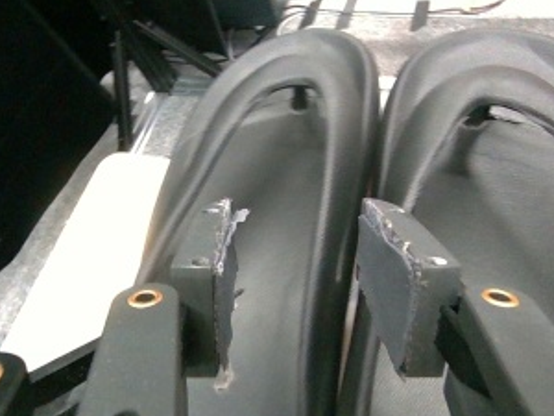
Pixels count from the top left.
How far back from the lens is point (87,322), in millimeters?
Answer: roughly 412mm
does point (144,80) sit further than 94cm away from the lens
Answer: yes
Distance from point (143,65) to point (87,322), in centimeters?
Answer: roughly 115.9cm
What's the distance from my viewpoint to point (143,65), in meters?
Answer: roughly 1.364m
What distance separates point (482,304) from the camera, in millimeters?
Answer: roughly 69mm
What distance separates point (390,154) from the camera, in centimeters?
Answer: roughly 17.9cm
